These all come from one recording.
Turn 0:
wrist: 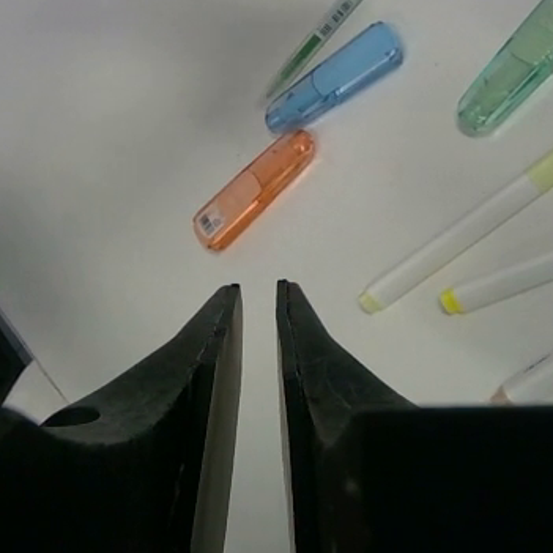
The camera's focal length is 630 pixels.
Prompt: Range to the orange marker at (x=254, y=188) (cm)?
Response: The orange marker at (x=254, y=188) sits about 34.1 centimetres away.

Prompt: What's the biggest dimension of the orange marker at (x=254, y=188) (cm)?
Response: around 8.6 centimetres

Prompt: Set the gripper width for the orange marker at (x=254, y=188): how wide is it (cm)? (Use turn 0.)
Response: Probably around 2.4 centimetres.

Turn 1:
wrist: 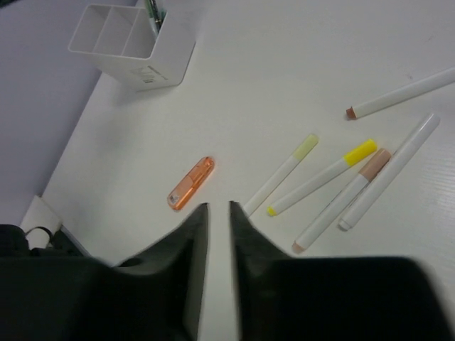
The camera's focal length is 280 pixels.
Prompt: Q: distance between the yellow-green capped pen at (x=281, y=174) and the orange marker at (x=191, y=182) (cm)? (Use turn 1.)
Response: ~12.4 centimetres

